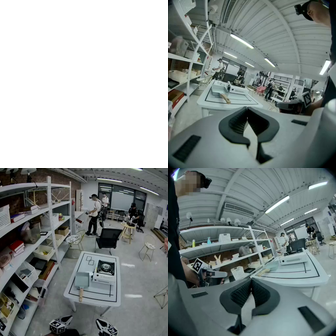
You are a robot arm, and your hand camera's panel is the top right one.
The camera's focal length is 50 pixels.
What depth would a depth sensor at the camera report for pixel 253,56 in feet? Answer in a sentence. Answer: The camera's distance to pixel 253,56 comes out to 12.4 feet.
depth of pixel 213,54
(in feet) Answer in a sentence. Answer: From where the picture was taken, pixel 213,54 is about 11.6 feet away.
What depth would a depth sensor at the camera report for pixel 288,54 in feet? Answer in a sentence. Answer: The range from the camera to pixel 288,54 is 6.6 feet.
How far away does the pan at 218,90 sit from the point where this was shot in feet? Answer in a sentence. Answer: The picture puts the pan at 218,90 at a depth of 1.6 feet.
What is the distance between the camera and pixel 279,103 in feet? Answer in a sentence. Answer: Pixel 279,103 appears at a camera distance of 0.7 feet.
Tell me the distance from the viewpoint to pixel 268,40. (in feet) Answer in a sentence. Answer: Looking through the camera, pixel 268,40 is about 5.6 feet away.
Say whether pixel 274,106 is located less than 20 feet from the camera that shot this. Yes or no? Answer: yes
